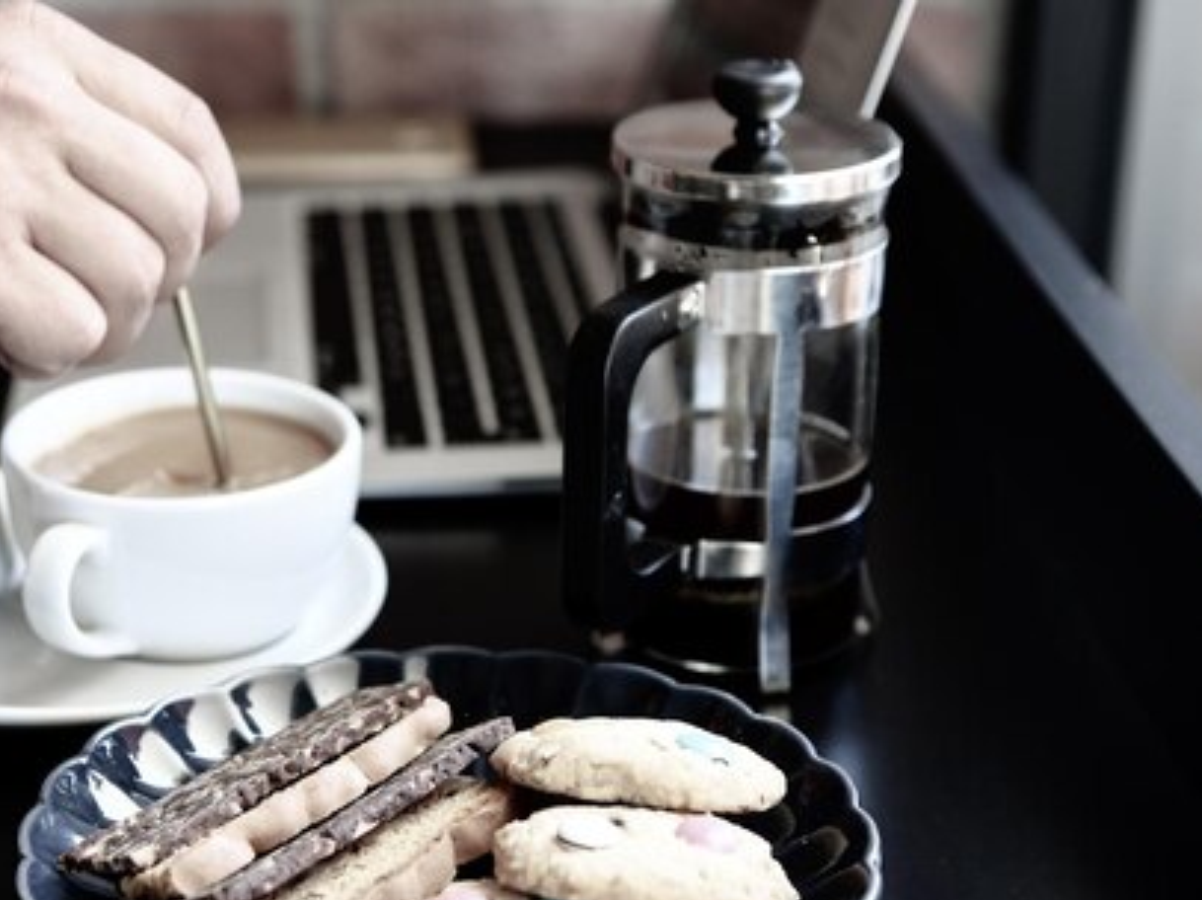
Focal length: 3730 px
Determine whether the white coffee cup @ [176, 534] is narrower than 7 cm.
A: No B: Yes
A

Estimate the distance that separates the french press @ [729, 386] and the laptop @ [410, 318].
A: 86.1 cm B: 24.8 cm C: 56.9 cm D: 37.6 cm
B

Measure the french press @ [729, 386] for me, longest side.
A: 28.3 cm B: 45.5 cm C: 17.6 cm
C

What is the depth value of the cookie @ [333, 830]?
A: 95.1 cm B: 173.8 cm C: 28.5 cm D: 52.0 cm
A

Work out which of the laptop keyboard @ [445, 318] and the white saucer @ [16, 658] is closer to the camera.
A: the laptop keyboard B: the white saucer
B

